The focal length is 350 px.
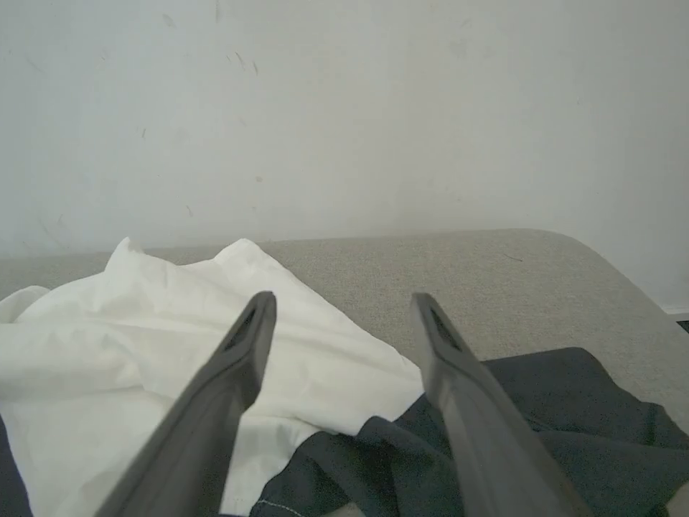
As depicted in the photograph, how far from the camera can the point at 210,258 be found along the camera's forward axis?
0.442 metres

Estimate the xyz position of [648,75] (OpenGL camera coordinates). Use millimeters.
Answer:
(414, 249, -462)

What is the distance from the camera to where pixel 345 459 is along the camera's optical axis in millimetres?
205

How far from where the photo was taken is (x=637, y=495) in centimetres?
18.2

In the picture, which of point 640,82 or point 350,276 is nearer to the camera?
point 350,276

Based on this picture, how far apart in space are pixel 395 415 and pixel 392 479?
0.039 m

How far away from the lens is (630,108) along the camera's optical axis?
1.602ft

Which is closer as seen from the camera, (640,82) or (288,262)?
(288,262)

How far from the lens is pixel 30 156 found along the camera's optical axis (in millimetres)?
521

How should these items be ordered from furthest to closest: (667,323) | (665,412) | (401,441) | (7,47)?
(7,47) → (667,323) → (665,412) → (401,441)

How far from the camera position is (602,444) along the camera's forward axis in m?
0.190

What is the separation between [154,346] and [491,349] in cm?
26.0

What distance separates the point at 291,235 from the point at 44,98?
39.4 centimetres

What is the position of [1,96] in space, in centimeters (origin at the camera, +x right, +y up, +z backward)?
(-47.8, 22.6, -46.9)

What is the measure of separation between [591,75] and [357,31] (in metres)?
0.320

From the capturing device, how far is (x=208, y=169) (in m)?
0.537

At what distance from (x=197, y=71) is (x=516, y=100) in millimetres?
432

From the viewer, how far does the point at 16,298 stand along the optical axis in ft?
1.088

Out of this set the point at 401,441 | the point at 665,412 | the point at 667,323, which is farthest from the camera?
the point at 667,323

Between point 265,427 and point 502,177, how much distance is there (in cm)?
50.0

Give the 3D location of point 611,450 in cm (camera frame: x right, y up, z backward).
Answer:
(14.5, -10.5, -18.8)

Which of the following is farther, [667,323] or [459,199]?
[459,199]

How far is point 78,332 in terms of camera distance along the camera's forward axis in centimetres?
26.9
